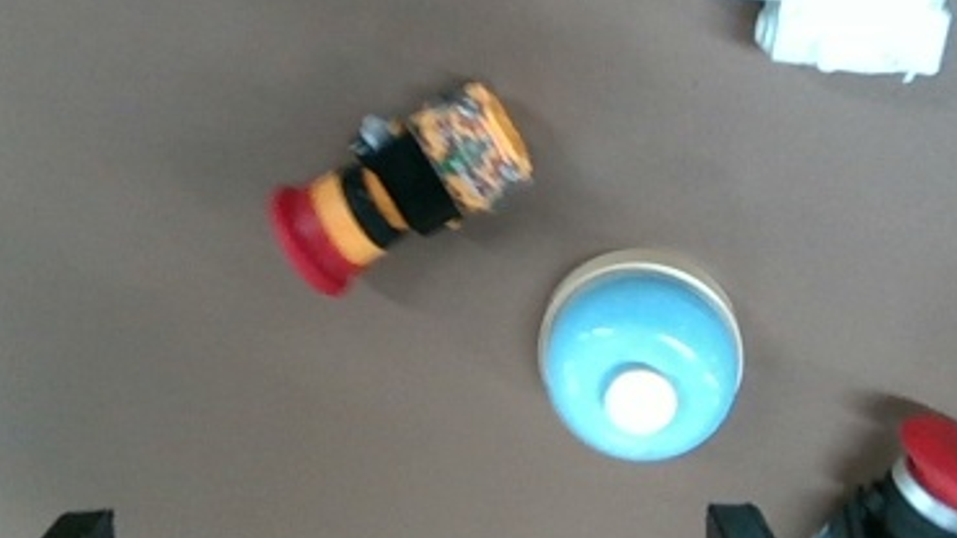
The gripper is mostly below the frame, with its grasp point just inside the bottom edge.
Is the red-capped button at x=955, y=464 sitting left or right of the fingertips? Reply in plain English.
Hmm, right.

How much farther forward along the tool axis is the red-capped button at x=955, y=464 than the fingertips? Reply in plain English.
0.120 m or so.

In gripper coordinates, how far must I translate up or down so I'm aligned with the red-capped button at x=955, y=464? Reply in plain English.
Go 0.043 m down.

